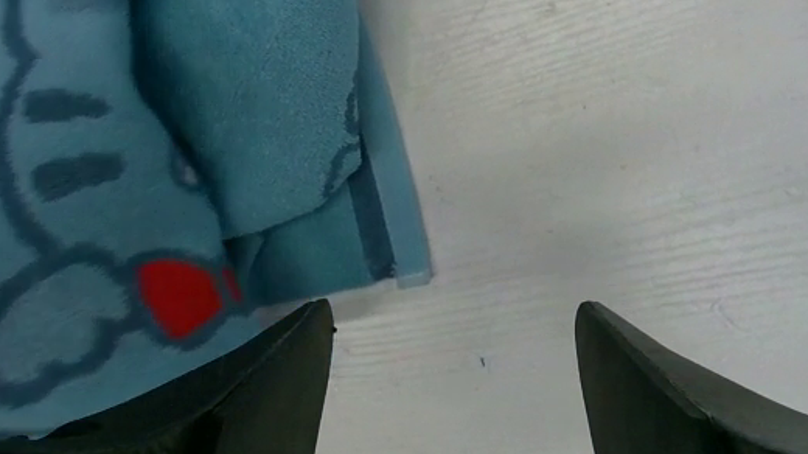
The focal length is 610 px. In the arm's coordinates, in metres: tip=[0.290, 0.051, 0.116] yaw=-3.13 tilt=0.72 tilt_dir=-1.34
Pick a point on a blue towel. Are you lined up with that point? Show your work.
Blue towel: pixel (177, 151)
Going straight down, the gripper lands at: (504, 242)
Offset right in the picture ≈ -0.107 m
Offset up in the picture ≈ 0.038 m
Picture right, in the arm's axes = (cos(yaw), sin(yaw)) = (cos(-3.13), sin(-3.13)) = (-1.000, -0.012)
Picture up, in the arm's axes = (-sin(yaw), cos(yaw)) = (0.012, -1.000)
Move = offset right × picture right + offset up × picture up = -0.107 × (-1.000, -0.012) + 0.038 × (0.012, -1.000) = (0.107, -0.037) m
Goal = tip + move = (0.290, 0.051) + (0.107, -0.037) = (0.397, 0.014) m
Distance to move = √(0.107² + (-0.037)²) = 0.113 m
Lined up (within 0.02 m)? 0.113 ≥ 0.02, so no
